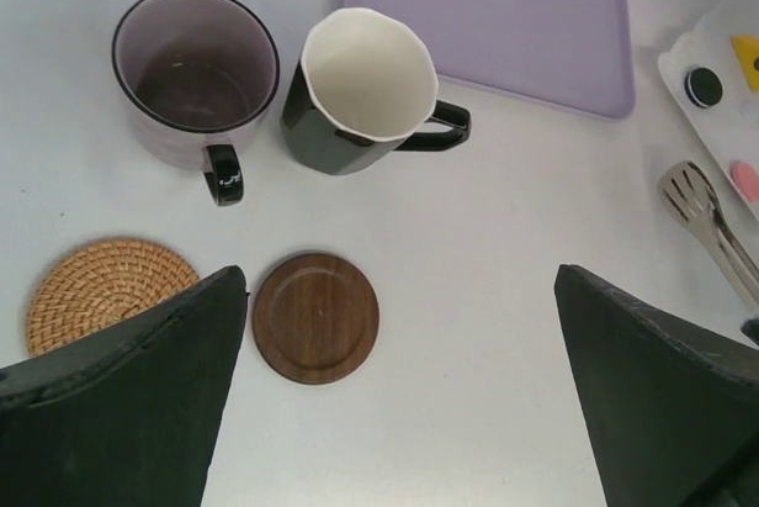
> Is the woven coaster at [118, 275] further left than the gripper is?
yes
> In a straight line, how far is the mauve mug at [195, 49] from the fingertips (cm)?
roughly 27.8 cm
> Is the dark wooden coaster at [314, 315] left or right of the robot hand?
left
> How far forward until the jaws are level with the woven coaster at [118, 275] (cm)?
roughly 9.8 cm
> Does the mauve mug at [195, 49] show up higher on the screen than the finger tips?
yes
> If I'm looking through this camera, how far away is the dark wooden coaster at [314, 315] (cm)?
roughly 37.0 cm
